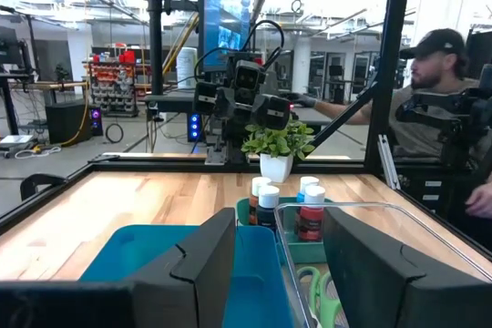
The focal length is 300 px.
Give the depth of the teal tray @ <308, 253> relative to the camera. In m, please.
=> ~0.384 metres.
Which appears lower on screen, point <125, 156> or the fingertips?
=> The fingertips.
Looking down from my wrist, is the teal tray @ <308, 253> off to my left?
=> No.
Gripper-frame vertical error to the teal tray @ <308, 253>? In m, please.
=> Down 0.182 metres.
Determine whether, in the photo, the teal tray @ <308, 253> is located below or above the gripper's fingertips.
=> Below.
